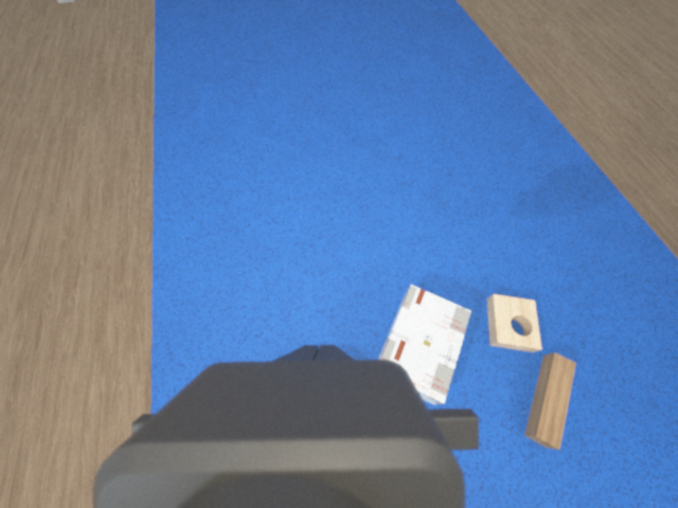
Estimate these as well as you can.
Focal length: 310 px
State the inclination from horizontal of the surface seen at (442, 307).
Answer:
0°
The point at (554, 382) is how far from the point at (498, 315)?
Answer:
98 millimeters
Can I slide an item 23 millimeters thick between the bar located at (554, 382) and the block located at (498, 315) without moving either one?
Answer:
no
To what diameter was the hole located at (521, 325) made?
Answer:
29 millimeters
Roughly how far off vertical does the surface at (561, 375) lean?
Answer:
90°
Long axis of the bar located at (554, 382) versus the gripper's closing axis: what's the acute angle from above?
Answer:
60°
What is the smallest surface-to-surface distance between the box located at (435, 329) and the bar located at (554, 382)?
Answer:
111 millimeters
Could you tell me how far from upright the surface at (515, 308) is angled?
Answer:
90°
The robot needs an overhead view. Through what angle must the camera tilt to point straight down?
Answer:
28°
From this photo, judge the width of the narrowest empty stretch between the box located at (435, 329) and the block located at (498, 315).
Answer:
41 millimeters
